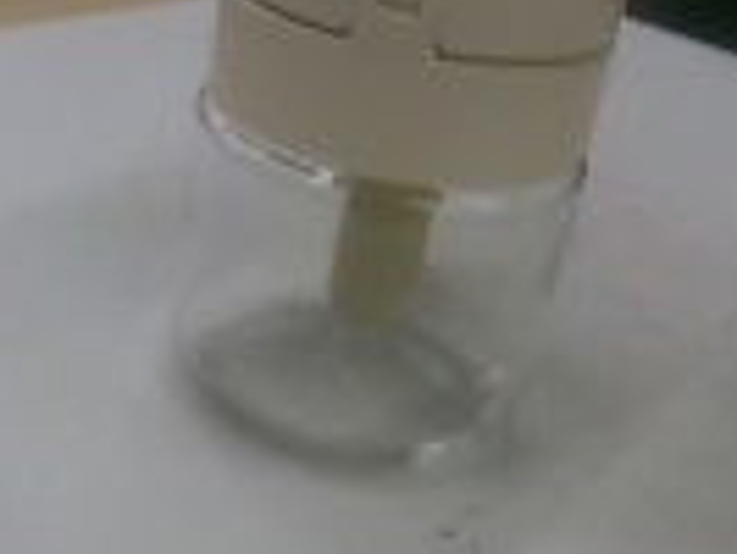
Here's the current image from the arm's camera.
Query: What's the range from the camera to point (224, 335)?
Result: Roughly 25.8 cm.
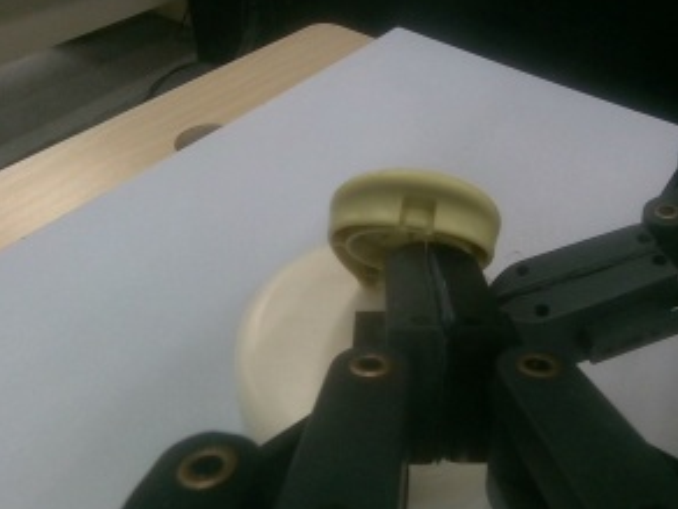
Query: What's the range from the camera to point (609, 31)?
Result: Roughly 48.0 cm.
